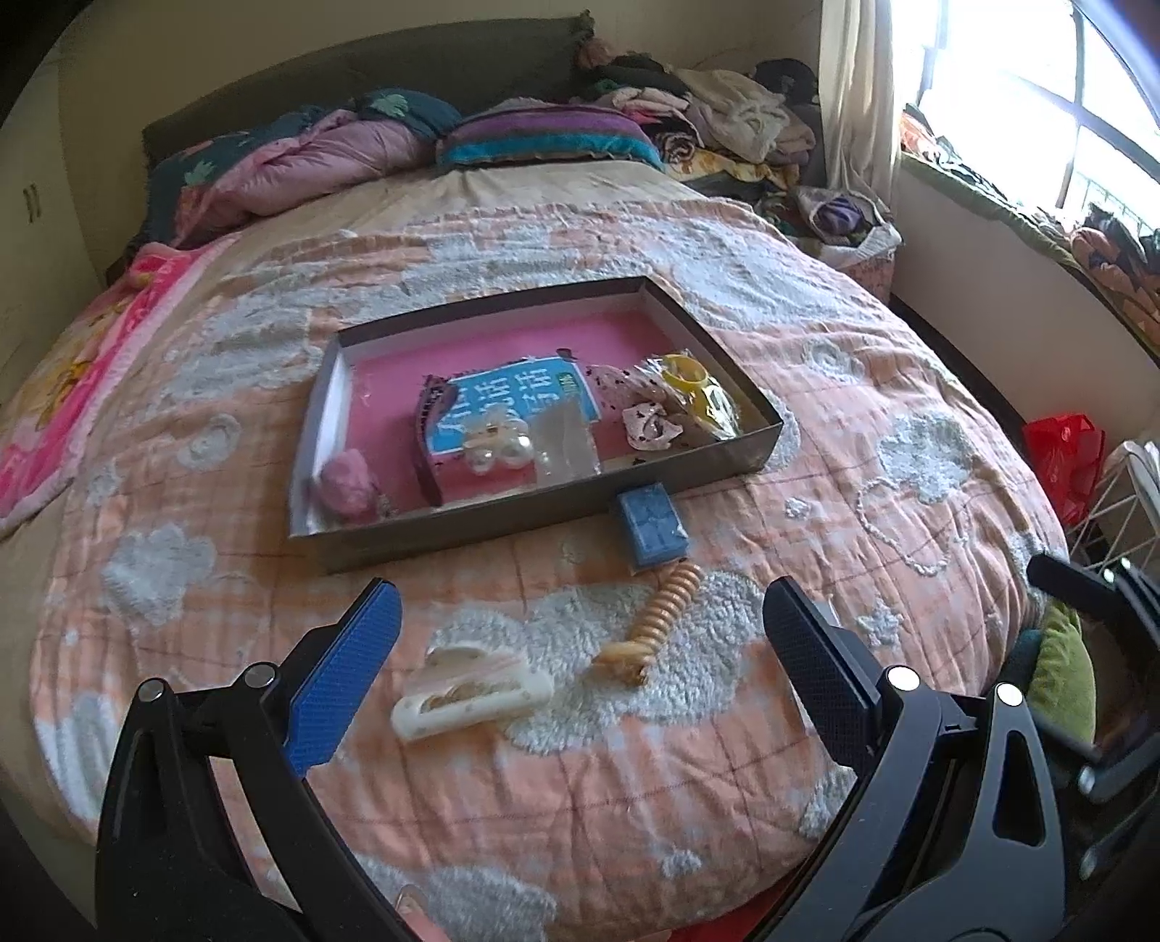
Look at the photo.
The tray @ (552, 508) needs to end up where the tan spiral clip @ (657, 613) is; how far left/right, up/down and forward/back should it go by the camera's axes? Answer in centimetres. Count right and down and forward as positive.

(5.5, 5.2, -2.8)

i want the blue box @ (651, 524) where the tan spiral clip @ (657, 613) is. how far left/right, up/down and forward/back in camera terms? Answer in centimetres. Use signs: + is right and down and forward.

(0.0, 4.3, -2.4)

